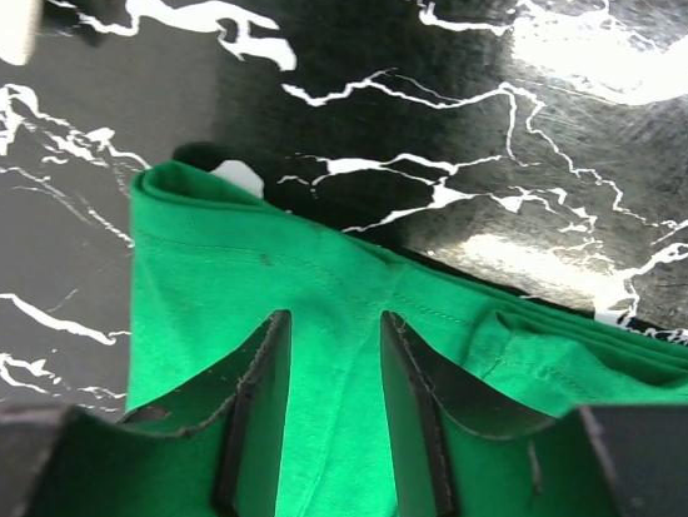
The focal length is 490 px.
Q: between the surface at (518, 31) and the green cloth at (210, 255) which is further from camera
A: green cloth at (210, 255)
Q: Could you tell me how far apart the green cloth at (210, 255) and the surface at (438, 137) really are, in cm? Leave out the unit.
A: 8.3
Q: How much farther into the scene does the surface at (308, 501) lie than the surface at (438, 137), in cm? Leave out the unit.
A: 9.3
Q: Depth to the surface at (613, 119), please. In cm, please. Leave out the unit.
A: 13.4
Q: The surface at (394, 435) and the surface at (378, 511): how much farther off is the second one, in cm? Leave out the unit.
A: 11.8
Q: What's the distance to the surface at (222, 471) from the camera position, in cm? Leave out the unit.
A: 6.6
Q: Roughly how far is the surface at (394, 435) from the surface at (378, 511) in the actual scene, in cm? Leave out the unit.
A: 14.2
